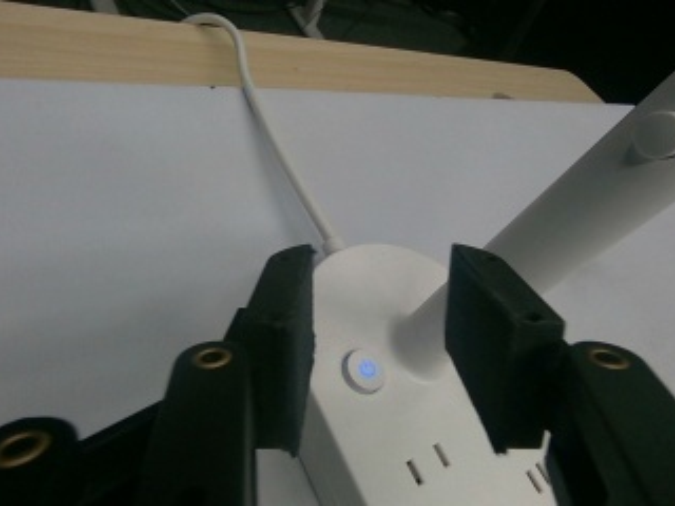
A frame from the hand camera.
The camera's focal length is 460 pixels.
Q1. How far back from the lens is the glowing power button seen at <363, 372>?
[A] 0.24 m [B] 0.10 m [C] 0.16 m [D] 0.07 m
A1. C

Q2. What's the 3D distance the glowing power button seen at <363, 372> to pixel <494, 24>?
[A] 1.58 m [B] 2.55 m
A2. A

Q3. Guess how far pixel <374, 112> is from the lens.
[A] 0.32 m [B] 0.07 m [C] 0.15 m
A3. A

Q4. What's the camera depth reading for pixel <273, 435>?
[A] 0.08 m [B] 0.04 m
A4. A

Q5. Given 0.06 m, is pixel <454, 342> nearer the camera than that?
[A] Yes [B] No
A5. B

Q6. Is pixel <494, 24> in excess of 0.8 m from the lens?
[A] Yes [B] No
A6. A

Q7. What's the distance to pixel <275, 245> from the camera position?
[A] 0.22 m [B] 0.42 m [C] 0.11 m
A7. A

Q8. Is it more than 0.05 m from the camera to pixel <277, 437>?
[A] No [B] Yes
A8. B

